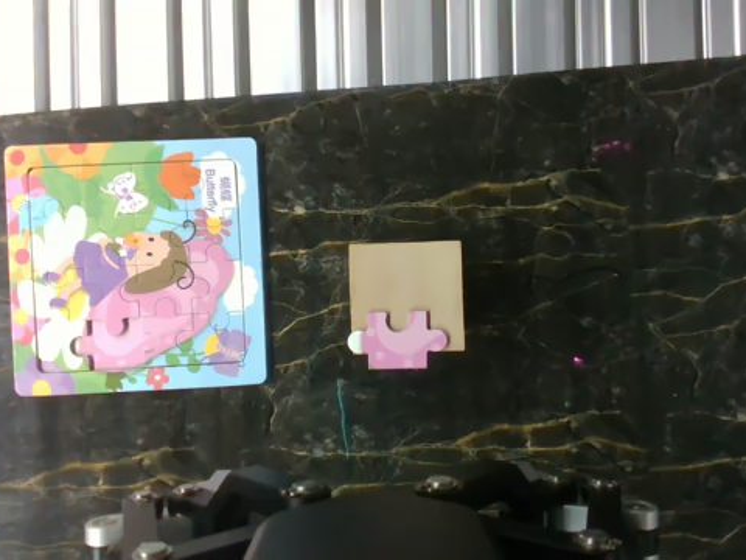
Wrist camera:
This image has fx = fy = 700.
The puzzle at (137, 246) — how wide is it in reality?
Approximately 0.148 m

